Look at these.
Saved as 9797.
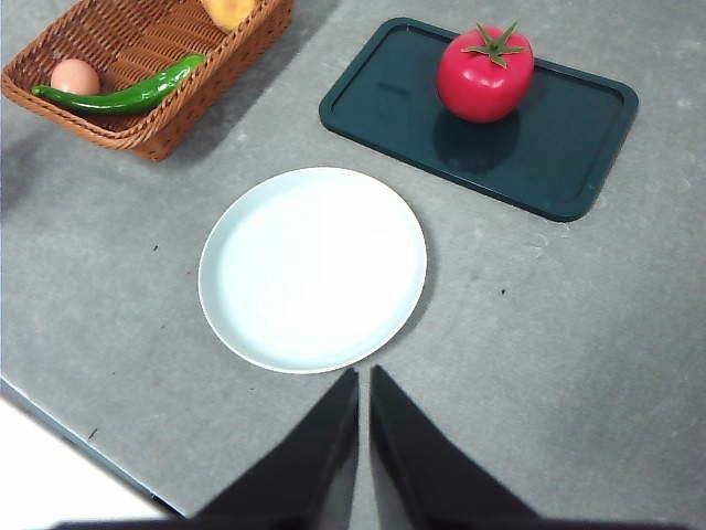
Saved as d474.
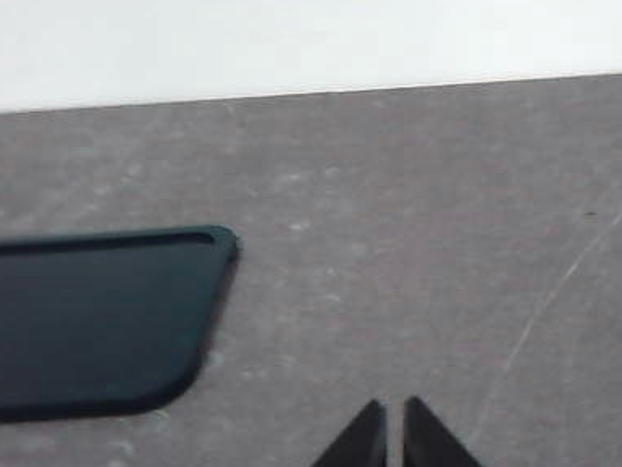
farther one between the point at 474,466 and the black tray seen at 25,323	the black tray seen at 25,323
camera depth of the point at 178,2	69.3 centimetres
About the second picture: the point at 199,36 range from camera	70.6 centimetres
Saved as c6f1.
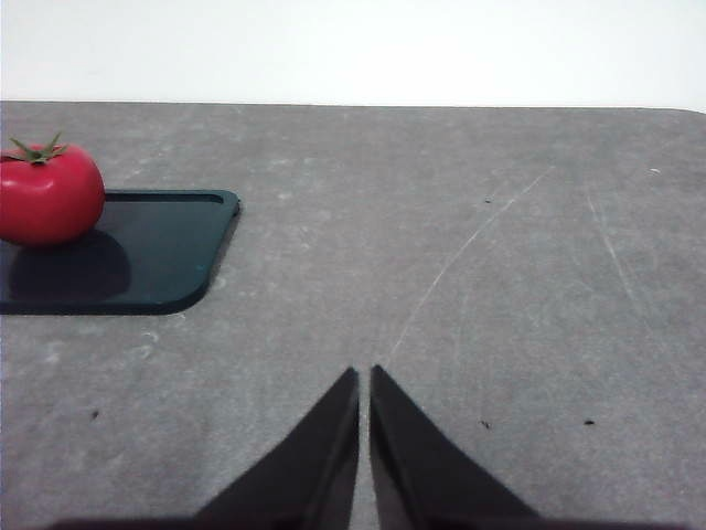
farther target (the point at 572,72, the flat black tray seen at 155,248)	the point at 572,72
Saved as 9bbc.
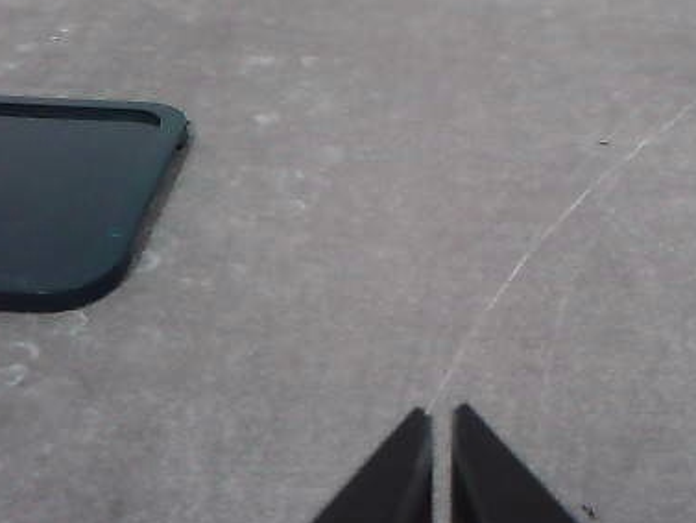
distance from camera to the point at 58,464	26.6 centimetres
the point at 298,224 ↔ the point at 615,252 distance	14.3 centimetres
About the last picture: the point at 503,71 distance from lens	52.7 centimetres
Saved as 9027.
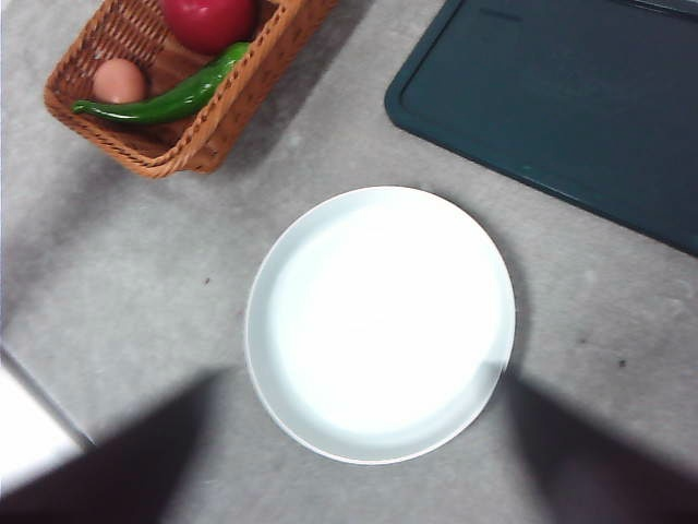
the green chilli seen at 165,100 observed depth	42.0 centimetres
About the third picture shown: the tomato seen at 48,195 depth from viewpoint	33.7 centimetres
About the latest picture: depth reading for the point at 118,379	39.5 centimetres
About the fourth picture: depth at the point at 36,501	25.5 centimetres
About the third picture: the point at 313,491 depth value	7.2 centimetres
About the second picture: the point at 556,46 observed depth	67.4 centimetres
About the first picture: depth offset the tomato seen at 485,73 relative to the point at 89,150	-9.2 centimetres
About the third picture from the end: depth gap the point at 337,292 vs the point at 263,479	26.4 centimetres
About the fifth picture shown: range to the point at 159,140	44.6 centimetres
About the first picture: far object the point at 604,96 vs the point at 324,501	the point at 604,96
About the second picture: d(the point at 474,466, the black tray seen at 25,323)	35.7 centimetres
